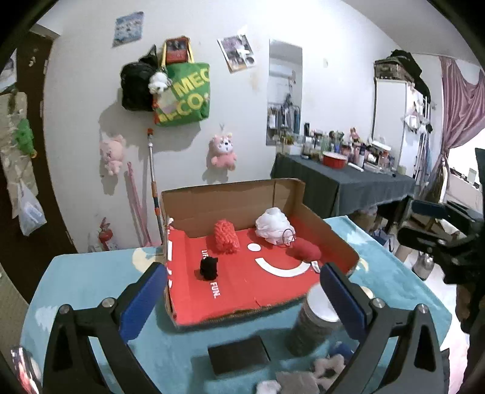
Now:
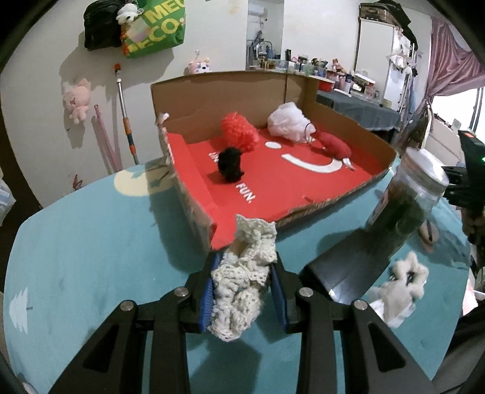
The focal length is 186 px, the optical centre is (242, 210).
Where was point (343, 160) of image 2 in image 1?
[312, 262]
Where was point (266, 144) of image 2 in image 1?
[248, 246]
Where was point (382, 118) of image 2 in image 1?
[394, 188]
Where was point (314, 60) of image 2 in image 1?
[331, 132]
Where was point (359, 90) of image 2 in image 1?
[374, 161]
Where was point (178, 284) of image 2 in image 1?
[157, 336]
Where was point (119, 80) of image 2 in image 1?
[150, 145]
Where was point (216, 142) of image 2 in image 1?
[209, 241]
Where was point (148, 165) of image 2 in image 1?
[158, 250]
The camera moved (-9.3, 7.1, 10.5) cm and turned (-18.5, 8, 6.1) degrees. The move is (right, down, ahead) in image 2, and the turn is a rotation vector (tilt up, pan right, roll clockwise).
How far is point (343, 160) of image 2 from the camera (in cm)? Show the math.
Same point in image 1: (312, 262)
Lens distortion: too large to triangulate
Depth by eye ≈ 31.7 cm
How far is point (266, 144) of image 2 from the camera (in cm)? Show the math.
Same point in image 1: (248, 246)
Lens distortion: small
With the camera's turn undone = (248, 246) rotated by (18.5, -8, -6.1) degrees = (222, 186)
Disparity in x = 222 - 266 = -44 px
Pixels from centre = 222 - 242 = -20 px
Depth = (focal length * move right - pixels from centre * move ahead) / disparity = (186 * (-9.3) - (-20) * 10.5) / (-44) = (-1729.8 - (-210)) / (-44) = -1519.8 / (-44) = 34.5 cm
